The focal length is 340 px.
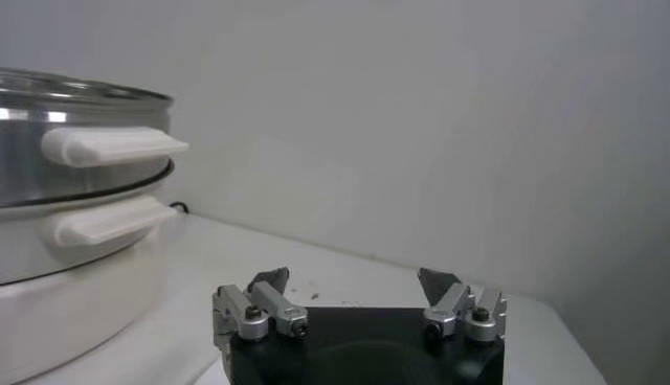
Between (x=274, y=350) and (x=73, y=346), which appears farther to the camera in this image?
(x=73, y=346)

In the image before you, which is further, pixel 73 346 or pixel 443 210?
pixel 443 210

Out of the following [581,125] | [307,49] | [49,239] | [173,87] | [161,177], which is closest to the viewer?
[49,239]

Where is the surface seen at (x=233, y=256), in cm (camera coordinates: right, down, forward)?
(-15.8, 9.4, 51.5)

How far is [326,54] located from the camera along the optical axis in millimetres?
532

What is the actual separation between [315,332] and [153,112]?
252 mm

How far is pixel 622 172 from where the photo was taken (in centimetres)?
46.7

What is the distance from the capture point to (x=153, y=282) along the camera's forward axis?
0.363 m

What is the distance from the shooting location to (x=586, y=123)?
462 millimetres

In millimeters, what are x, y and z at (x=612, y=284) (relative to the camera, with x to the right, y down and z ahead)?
(408, 134, 505)

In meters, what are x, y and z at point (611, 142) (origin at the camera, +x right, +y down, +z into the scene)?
(0.371, -0.070, 0.461)

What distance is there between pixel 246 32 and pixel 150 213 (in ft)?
1.273

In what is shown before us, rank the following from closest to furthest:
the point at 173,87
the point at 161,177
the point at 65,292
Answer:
the point at 65,292
the point at 161,177
the point at 173,87

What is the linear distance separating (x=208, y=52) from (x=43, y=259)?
1.439 ft

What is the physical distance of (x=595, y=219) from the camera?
48.9 cm

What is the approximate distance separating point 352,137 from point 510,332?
0.351 metres

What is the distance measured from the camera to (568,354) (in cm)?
41.6

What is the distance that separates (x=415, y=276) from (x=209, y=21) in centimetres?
53.5

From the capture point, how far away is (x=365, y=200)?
22.09 inches

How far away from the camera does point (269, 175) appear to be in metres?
0.590

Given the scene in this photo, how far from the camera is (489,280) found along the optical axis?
1.792 feet

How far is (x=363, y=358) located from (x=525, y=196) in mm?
463

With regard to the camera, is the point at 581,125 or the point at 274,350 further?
the point at 581,125
